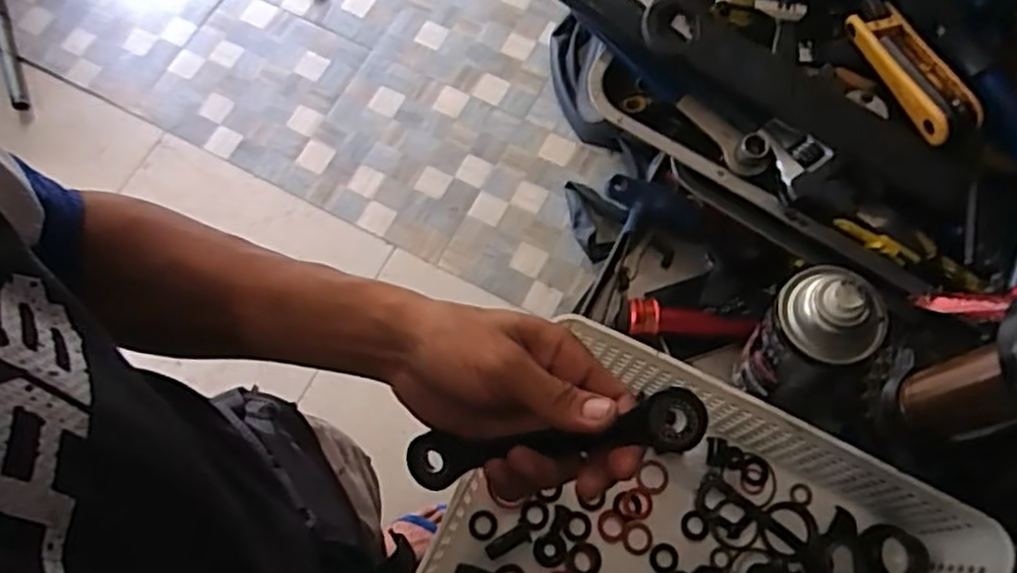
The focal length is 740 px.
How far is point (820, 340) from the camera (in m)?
0.45
